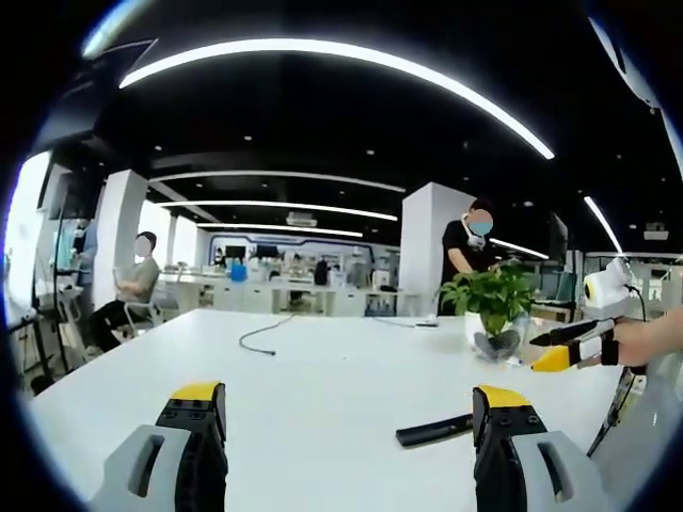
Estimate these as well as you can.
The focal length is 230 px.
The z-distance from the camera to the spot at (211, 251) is 510 centimeters.
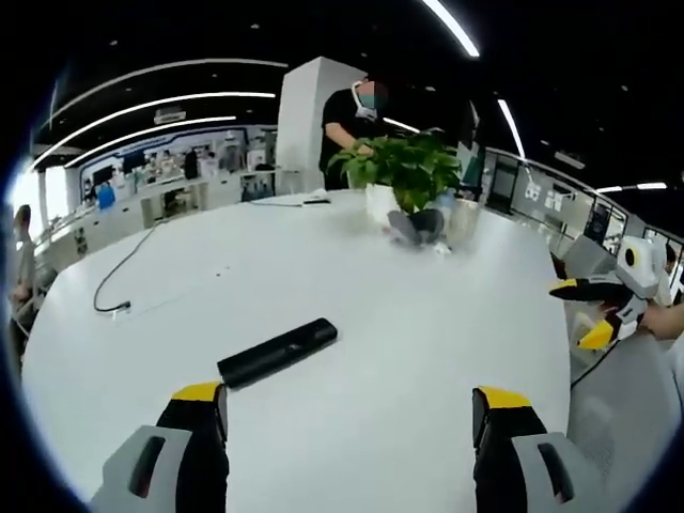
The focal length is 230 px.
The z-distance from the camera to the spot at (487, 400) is 7 centimeters.
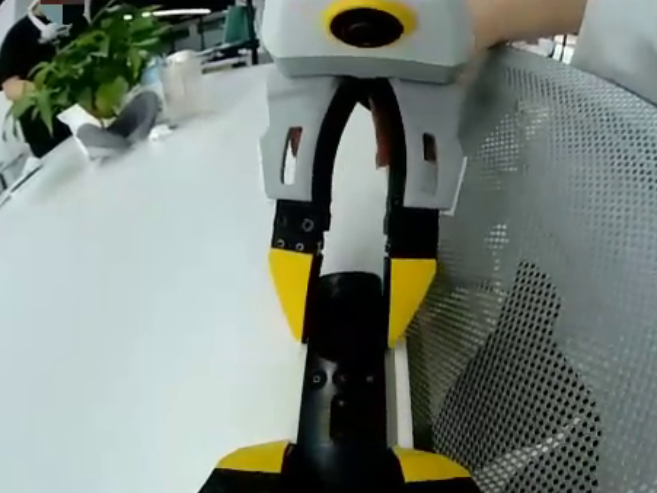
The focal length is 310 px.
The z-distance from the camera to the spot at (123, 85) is 44 centimeters.
